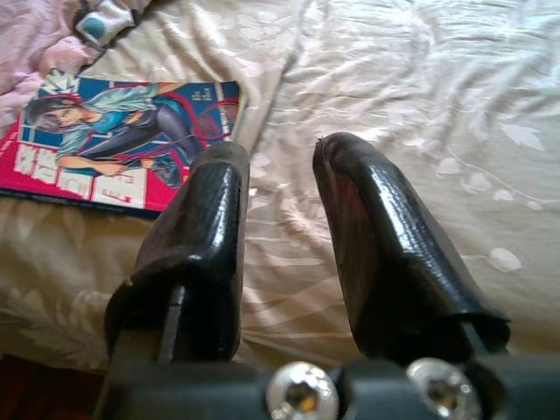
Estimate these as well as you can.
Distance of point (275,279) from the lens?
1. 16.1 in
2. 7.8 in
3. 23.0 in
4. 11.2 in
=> 4.
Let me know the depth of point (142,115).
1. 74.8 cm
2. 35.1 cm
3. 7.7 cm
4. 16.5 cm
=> 2.
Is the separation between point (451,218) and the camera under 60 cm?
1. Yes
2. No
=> 1.
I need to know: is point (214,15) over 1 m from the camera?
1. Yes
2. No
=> 2.
